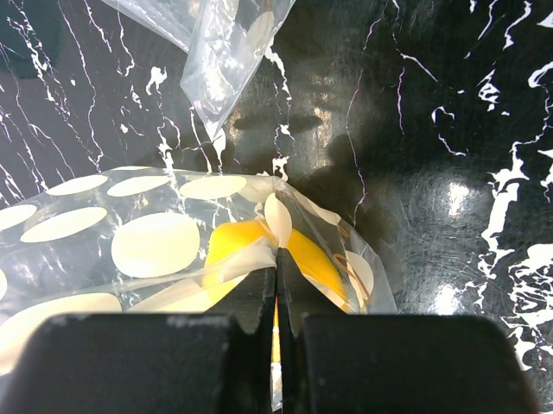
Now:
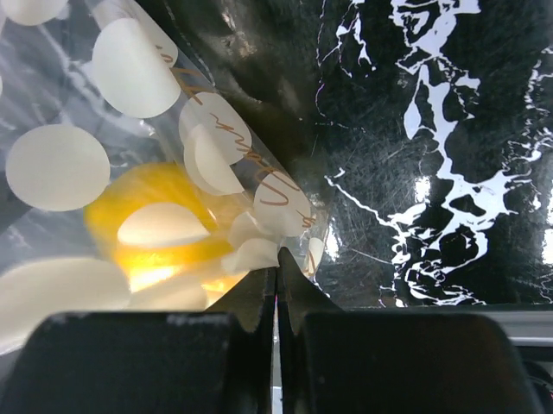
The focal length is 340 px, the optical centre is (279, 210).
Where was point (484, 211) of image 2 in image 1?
out of view
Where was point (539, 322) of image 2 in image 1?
out of view
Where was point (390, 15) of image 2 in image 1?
[509, 293]
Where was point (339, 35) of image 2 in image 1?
[466, 285]
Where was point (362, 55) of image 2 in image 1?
[477, 302]
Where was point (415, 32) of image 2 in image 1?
[522, 308]
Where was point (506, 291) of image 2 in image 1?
out of view
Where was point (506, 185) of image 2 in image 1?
out of view
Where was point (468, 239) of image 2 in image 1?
out of view
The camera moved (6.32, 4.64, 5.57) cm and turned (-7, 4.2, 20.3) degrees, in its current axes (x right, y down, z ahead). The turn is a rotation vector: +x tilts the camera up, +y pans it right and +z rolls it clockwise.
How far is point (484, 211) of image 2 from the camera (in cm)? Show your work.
Match in image 1: out of view, so can't triangulate
Estimated depth ≈ 16.1 cm
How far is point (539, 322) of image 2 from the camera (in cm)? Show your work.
Match in image 1: out of view, so can't triangulate
Estimated depth ≈ 21.3 cm
